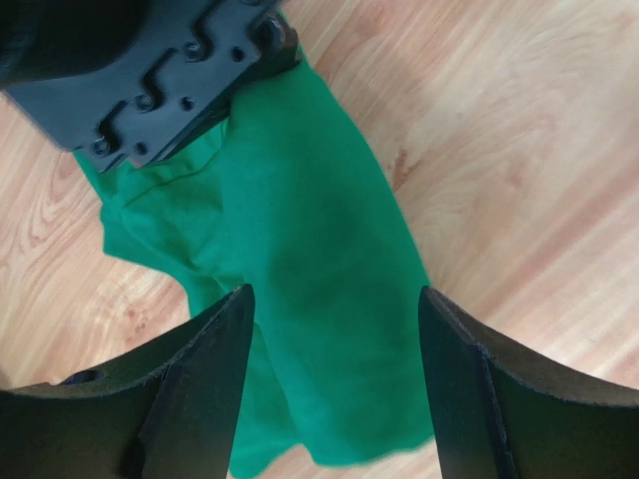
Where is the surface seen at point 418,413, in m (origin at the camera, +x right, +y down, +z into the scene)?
(0.041, 0.072, 0.176)

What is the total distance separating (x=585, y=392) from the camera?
64 millimetres

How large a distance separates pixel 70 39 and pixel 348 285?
0.383ft

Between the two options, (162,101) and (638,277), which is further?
(638,277)

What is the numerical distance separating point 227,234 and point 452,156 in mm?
125

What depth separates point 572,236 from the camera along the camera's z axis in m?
0.189

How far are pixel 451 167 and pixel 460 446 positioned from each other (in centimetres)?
13.9

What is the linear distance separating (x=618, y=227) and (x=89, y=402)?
20.6 centimetres

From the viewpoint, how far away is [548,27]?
0.604 feet

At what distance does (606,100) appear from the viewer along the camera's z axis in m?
0.179

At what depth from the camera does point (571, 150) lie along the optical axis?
18.6 cm

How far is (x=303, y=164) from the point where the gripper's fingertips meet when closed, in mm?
52

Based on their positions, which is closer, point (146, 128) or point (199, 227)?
point (146, 128)

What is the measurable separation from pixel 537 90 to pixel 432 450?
0.607 ft

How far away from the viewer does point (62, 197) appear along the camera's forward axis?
0.296 m

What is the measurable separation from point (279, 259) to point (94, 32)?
9.5 cm

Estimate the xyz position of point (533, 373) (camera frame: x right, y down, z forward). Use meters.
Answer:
(0.039, 0.025, 0.077)

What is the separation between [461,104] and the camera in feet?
0.657

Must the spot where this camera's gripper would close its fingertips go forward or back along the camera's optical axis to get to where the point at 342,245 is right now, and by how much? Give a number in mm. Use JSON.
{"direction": "forward", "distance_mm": 19}

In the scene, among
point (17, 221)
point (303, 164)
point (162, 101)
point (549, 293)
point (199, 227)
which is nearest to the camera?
point (162, 101)

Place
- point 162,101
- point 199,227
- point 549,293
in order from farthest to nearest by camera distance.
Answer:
point 199,227
point 549,293
point 162,101

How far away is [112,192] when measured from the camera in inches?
10.22

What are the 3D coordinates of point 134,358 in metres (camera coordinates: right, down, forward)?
(-0.036, 0.024, 0.086)

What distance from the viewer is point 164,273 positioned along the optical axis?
272 millimetres

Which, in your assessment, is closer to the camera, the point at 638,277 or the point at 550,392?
the point at 550,392

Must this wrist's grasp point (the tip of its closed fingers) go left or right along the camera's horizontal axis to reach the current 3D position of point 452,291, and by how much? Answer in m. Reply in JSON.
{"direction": "right", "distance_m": 0.060}

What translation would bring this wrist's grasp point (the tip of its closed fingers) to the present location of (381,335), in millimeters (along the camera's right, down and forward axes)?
(19, 18, 22)
